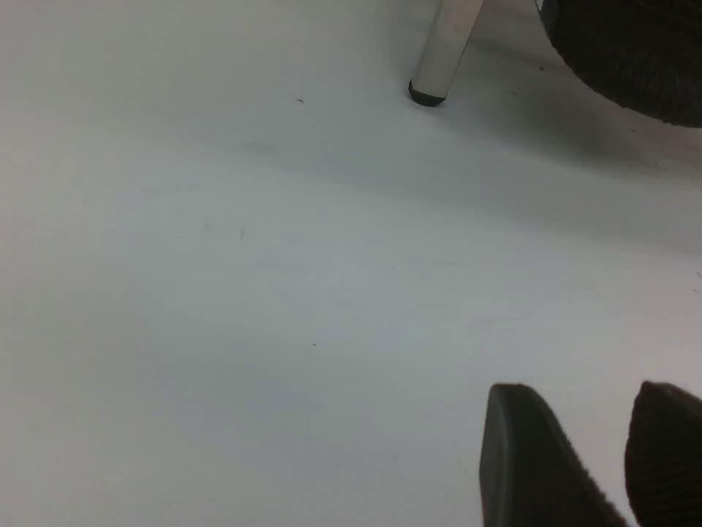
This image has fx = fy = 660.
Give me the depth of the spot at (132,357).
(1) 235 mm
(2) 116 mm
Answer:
1
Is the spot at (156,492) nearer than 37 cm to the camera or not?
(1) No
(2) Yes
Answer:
2
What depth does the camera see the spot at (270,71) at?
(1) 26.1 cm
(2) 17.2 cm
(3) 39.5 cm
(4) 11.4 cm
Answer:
3
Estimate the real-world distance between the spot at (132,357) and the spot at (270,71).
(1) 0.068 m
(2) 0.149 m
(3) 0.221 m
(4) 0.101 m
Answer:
3
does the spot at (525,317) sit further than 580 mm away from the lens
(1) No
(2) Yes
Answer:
1
